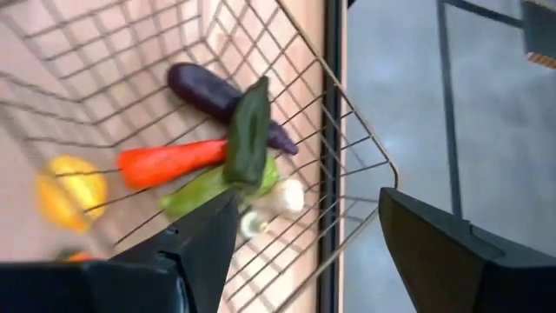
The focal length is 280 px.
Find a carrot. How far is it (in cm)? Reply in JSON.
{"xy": [170, 161], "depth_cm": 28.0}
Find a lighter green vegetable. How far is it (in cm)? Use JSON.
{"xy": [195, 191], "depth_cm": 27.8}
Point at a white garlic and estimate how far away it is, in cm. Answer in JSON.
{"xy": [281, 199], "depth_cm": 30.7}
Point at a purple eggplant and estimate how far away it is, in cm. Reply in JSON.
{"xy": [217, 99], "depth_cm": 30.3}
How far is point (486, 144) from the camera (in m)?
1.63
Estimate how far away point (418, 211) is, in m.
0.08
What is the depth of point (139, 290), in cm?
4.8
